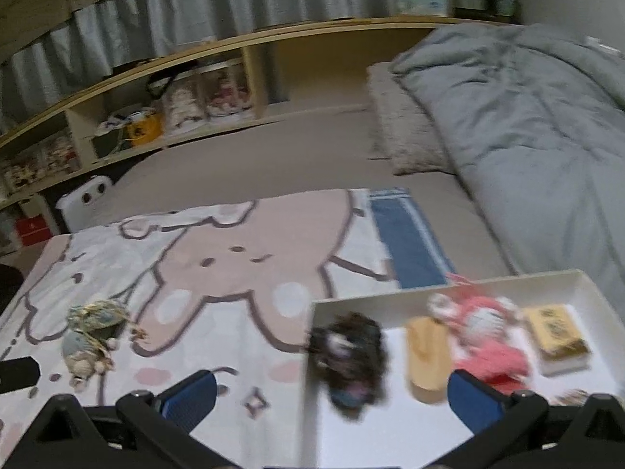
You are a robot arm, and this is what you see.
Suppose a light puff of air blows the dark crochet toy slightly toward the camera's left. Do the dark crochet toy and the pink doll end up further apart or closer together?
further apart
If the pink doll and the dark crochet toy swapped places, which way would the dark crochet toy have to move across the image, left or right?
right
